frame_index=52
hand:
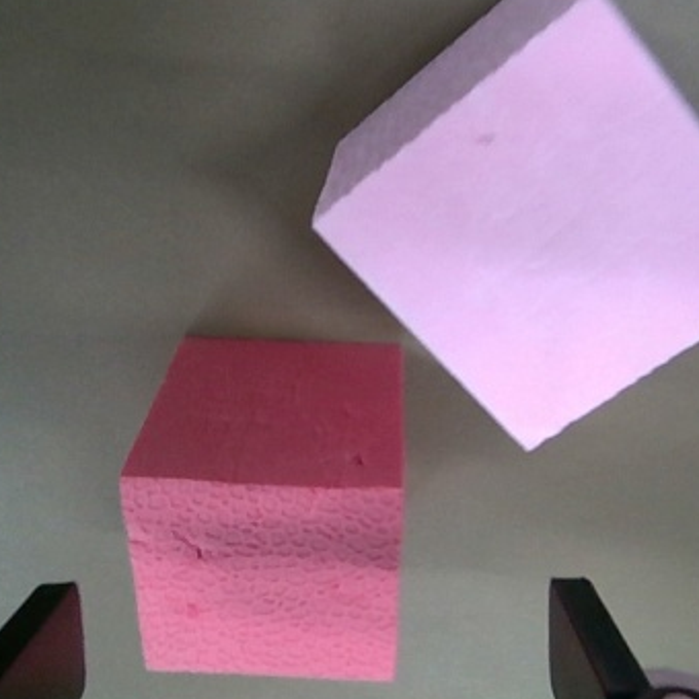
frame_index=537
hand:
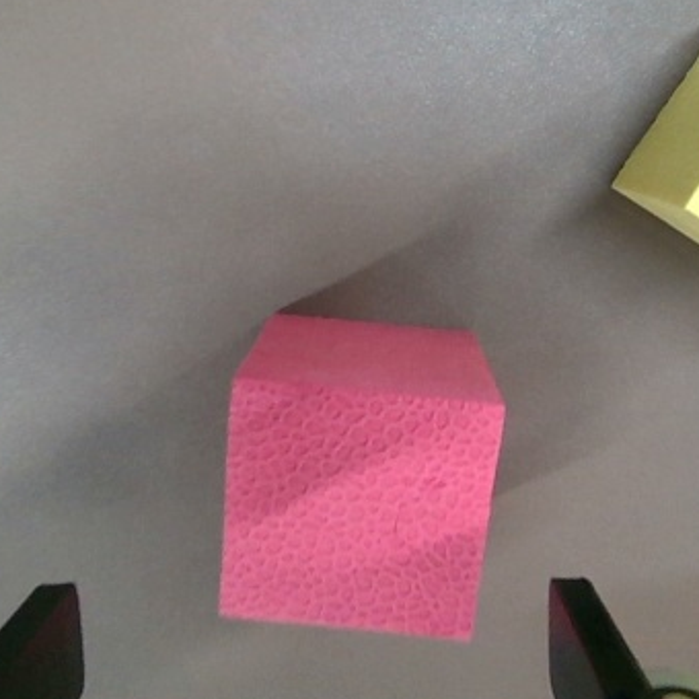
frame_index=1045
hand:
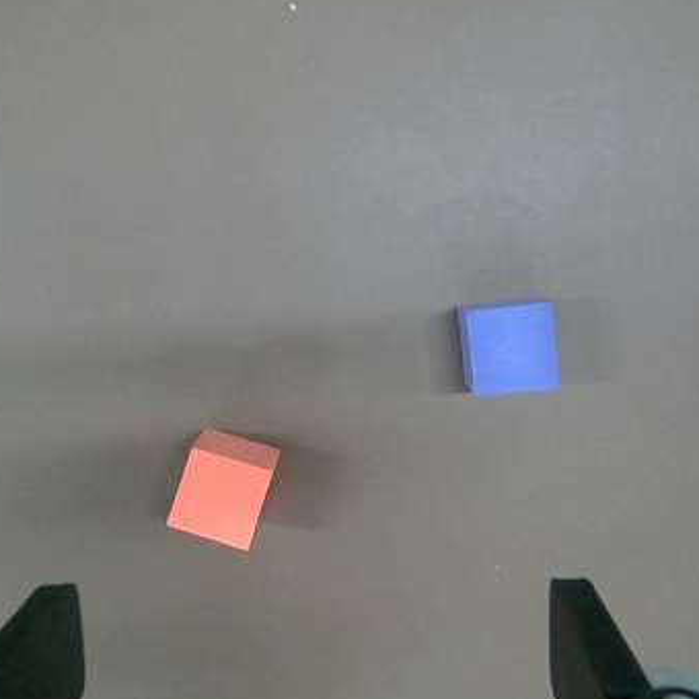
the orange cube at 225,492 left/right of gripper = Left
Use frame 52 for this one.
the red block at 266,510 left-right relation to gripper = Left
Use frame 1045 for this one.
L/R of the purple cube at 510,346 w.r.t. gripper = Right
